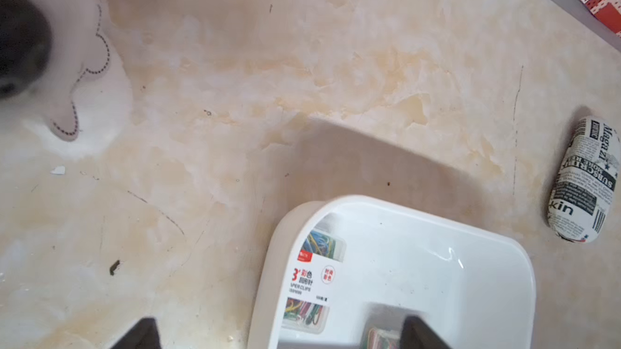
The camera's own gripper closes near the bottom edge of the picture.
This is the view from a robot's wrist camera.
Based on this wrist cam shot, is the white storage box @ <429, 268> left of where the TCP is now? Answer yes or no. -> No
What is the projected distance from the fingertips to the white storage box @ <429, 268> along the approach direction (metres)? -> 0.164 metres
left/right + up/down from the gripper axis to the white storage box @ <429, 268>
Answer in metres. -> 0.148 metres right; 0.141 metres down
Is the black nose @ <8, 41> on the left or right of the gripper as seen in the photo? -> Left
